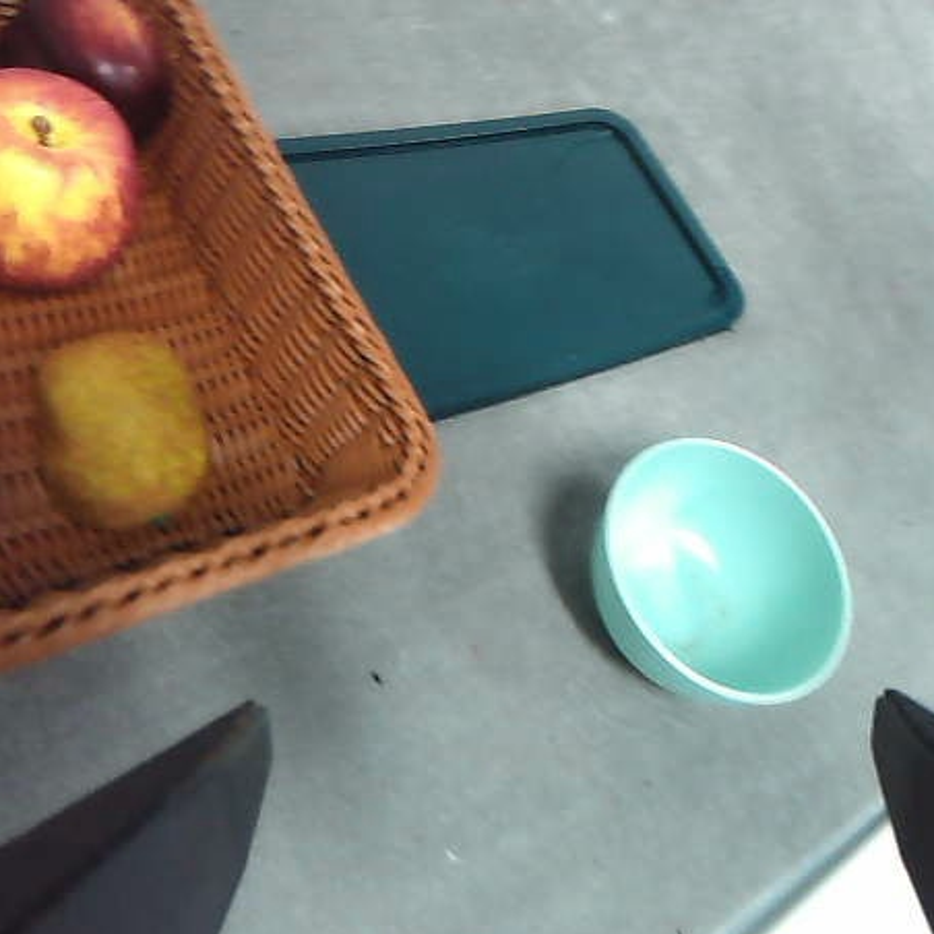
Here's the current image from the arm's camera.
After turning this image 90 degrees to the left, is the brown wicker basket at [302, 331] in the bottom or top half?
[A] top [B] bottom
B
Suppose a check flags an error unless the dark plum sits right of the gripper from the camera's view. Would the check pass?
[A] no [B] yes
A
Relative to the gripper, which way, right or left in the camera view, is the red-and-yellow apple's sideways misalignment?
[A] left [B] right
A
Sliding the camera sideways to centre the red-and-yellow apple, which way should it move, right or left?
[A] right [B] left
B
